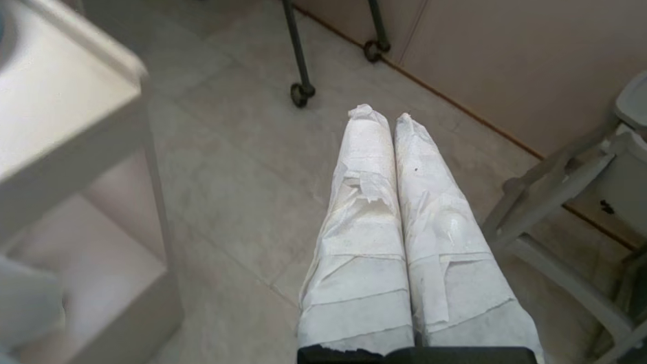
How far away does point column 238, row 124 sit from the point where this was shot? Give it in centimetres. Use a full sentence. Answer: The depth of point column 238, row 124 is 164.2 cm.
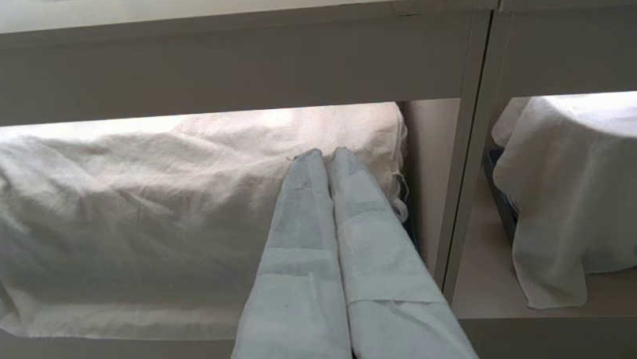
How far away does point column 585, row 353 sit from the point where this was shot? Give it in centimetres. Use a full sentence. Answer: The depth of point column 585, row 353 is 83.9 cm.
